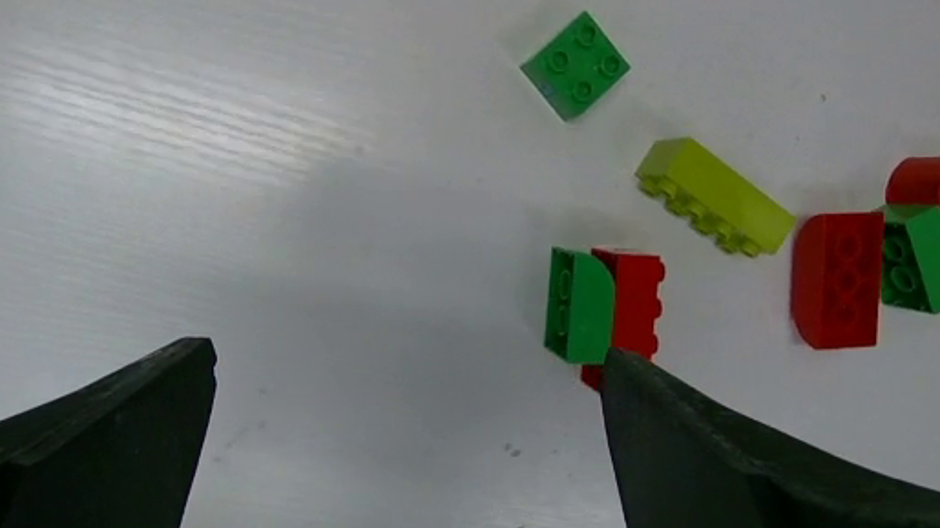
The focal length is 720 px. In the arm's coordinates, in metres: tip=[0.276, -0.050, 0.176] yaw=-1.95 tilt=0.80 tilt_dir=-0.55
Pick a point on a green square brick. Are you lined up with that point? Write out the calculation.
Green square brick: at (579, 64)
Where the gripper would land if lowered straight down: (351, 282)
Gap right in the picture ~ 0.093 m
Gap up in the picture ~ 0.092 m
Picture right, in the arm's axes = (cos(yaw), sin(yaw)) = (cos(-1.95), sin(-1.95)) = (-0.370, -0.929)
Picture up, in the arm's axes = (-sin(yaw), cos(yaw)) = (0.929, -0.370)
Move = gap right * picture right + gap up * picture up = 0.093 * (-0.370, -0.929) + 0.092 * (0.929, -0.370) = (0.051, -0.120) m
Target = tip + move = (0.276, -0.050) + (0.051, -0.120) = (0.327, -0.170) m
Length of the move = sqrt(0.051**2 + (-0.120)**2) = 0.130 m
Lined up (within 0.02 m)? 0.130 >= 0.02, so no
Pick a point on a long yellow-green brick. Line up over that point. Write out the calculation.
Long yellow-green brick: at (718, 196)
Where the gripper would land if lowered straight down: (351, 282)
Gap right in the picture ~ 0.152 m
Gap up in the picture ~ 0.039 m
Picture right, in the arm's axes = (cos(yaw), sin(yaw)) = (cos(-1.95), sin(-1.95)) = (-0.370, -0.929)
Picture up, in the arm's axes = (-sin(yaw), cos(yaw)) = (0.929, -0.370)
Move = gap right * picture right + gap up * picture up = 0.152 * (-0.370, -0.929) + 0.039 * (0.929, -0.370) = (-0.020, -0.156) m
Target = tip + move = (0.276, -0.050) + (-0.020, -0.156) = (0.256, -0.206) m
Length of the move = sqrt((-0.020)**2 + (-0.156)**2) = 0.157 m
Lined up to begin with (within 0.02 m)? 0.157 >= 0.02, so no
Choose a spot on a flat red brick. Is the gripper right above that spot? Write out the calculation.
Flat red brick: at (838, 282)
Where the gripper would land if lowered straight down: (351, 282)
Gap right in the picture ~ 0.224 m
Gap up in the picture ~ 0.001 m
Picture right, in the arm's axes = (cos(yaw), sin(yaw)) = (cos(-1.95), sin(-1.95)) = (-0.370, -0.929)
Picture up, in the arm's axes = (-sin(yaw), cos(yaw)) = (0.929, -0.370)
Move = gap right * picture right + gap up * picture up = 0.224 * (-0.370, -0.929) + 0.001 * (0.929, -0.370) = (-0.082, -0.208) m
Target = tip + move = (0.276, -0.050) + (-0.082, -0.208) = (0.194, -0.258) m
Length of the move = sqrt((-0.082)**2 + (-0.208)**2) = 0.224 m
Lined up (within 0.02 m)? 0.224 >= 0.02, so no
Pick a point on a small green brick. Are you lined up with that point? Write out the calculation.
Small green brick: at (919, 258)
Where the gripper would land if lowered straight down: (351, 282)
Gap right in the picture ~ 0.253 m
Gap up in the picture ~ 0.013 m
Picture right, in the arm's axes = (cos(yaw), sin(yaw)) = (cos(-1.95), sin(-1.95)) = (-0.370, -0.929)
Picture up, in the arm's axes = (-sin(yaw), cos(yaw)) = (0.929, -0.370)
Move = gap right * picture right + gap up * picture up = 0.253 * (-0.370, -0.929) + 0.013 * (0.929, -0.370) = (-0.082, -0.240) m
Target = tip + move = (0.276, -0.050) + (-0.082, -0.240) = (0.194, -0.290) m
Length of the move = sqrt((-0.082)**2 + (-0.240)**2) = 0.254 m
Lined up (within 0.02 m)? 0.254 >= 0.02, so no
